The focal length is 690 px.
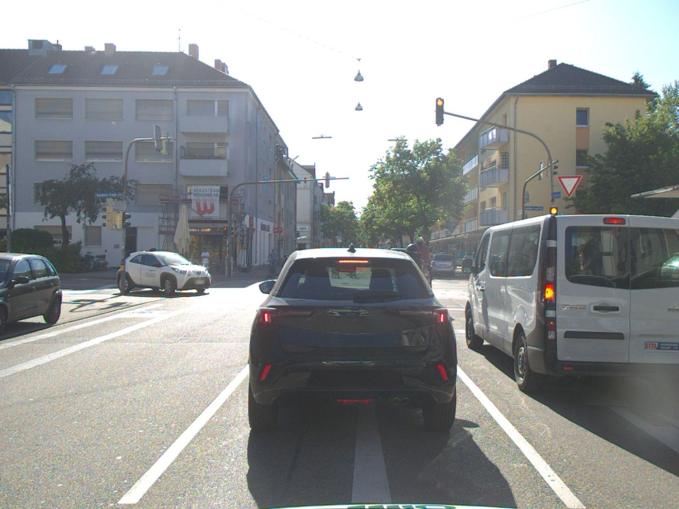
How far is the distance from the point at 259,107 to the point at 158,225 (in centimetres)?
1190

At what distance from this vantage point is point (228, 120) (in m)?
47.1

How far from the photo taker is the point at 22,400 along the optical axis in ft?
23.8

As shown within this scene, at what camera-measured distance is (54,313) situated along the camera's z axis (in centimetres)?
1493

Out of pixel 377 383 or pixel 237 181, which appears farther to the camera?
pixel 237 181

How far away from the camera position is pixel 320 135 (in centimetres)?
4777

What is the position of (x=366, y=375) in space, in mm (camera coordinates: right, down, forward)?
(213, 914, 5429)

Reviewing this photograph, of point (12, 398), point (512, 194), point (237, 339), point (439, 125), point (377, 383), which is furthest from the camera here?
point (512, 194)

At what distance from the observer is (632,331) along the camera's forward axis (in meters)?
7.00

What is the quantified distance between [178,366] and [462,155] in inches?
2560

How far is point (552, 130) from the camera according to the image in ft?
156

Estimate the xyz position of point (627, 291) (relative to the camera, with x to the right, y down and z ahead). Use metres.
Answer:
(2.99, 0.37, 7.01)

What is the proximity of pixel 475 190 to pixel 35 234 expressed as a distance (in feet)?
119

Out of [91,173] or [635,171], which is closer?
[635,171]

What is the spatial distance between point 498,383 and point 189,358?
14.7 ft

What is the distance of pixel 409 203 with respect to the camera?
61.3m

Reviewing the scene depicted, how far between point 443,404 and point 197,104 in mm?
45526

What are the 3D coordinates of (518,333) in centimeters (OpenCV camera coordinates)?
(217, 91, 821)

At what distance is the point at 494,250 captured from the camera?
9.87 meters

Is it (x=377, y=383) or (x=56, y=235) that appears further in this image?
(x=56, y=235)

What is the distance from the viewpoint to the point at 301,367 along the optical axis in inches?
218

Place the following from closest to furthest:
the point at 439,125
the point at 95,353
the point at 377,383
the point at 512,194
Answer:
the point at 377,383, the point at 95,353, the point at 439,125, the point at 512,194

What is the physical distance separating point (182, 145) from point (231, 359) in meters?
40.3
